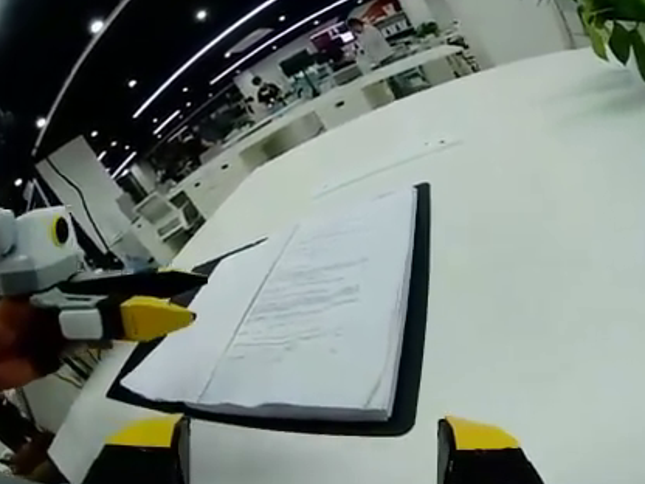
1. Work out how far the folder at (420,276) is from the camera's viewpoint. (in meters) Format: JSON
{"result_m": 0.271}
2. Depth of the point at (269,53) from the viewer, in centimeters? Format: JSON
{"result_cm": 529.9}
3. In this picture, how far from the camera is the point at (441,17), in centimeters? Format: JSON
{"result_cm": 510.2}
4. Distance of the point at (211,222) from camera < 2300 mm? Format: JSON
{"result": true}
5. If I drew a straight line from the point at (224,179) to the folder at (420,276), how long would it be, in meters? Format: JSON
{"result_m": 2.731}
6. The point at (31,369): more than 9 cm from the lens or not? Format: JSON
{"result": true}
